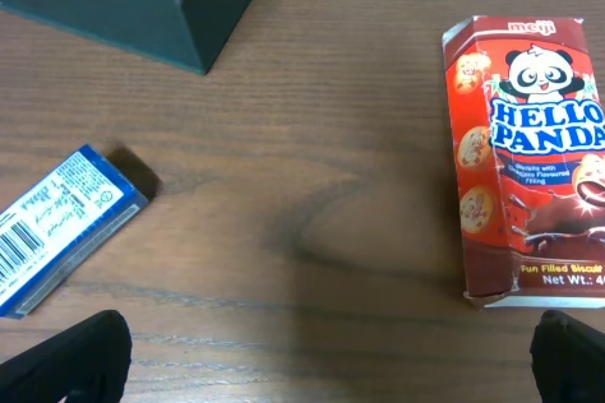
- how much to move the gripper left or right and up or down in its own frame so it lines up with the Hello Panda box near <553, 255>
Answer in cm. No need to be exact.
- Right 9 centimeters, down 2 centimeters.
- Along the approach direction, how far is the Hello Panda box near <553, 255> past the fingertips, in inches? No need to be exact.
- 3 inches.
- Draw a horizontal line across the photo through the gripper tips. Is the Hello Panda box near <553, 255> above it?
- Yes.
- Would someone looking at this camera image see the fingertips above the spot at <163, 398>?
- Yes.
